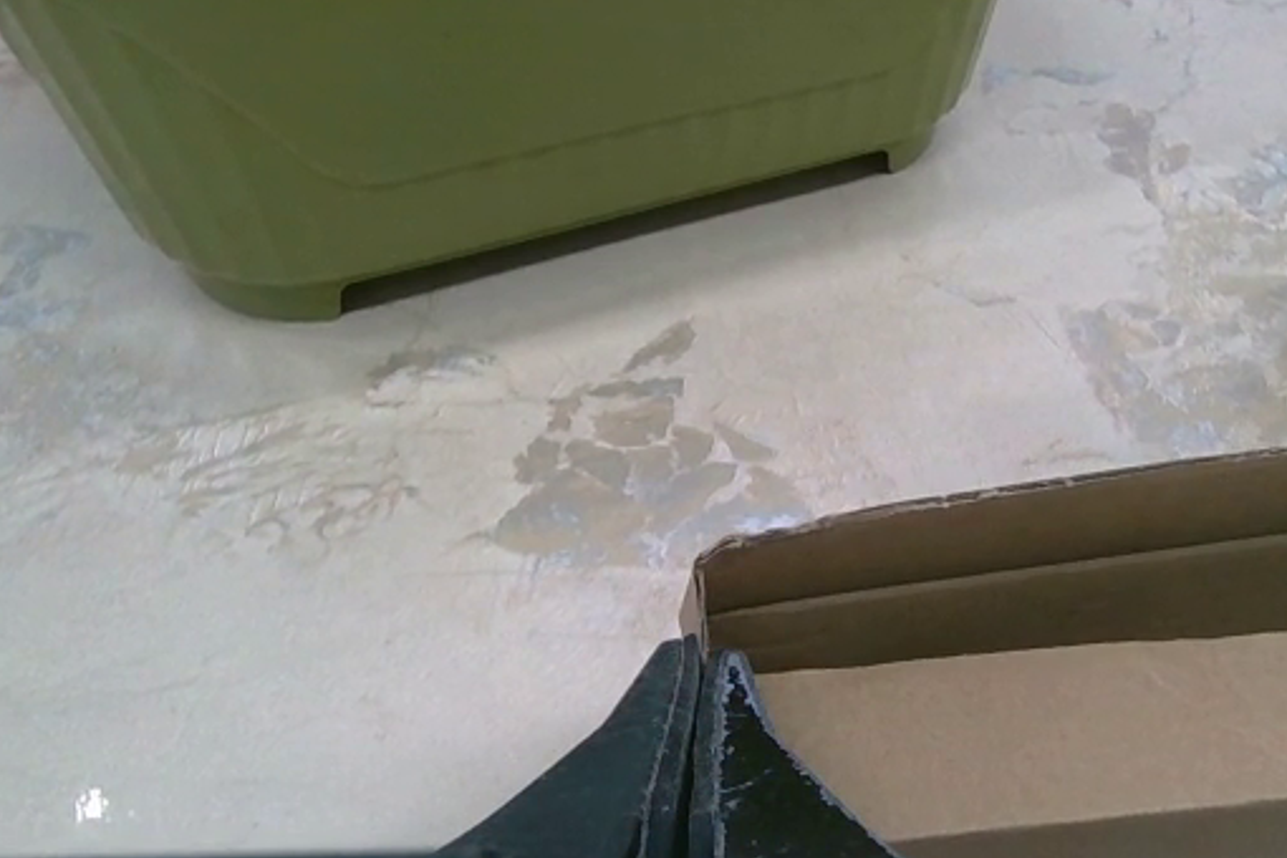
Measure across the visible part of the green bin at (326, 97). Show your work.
Actual size ≈ 31.2 cm
Edges: (59, 109), (947, 109)
Size in the image = 947 - 59 = 888 px
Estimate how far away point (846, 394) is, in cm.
36.0
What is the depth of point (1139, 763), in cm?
15.0
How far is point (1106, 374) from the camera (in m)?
0.38
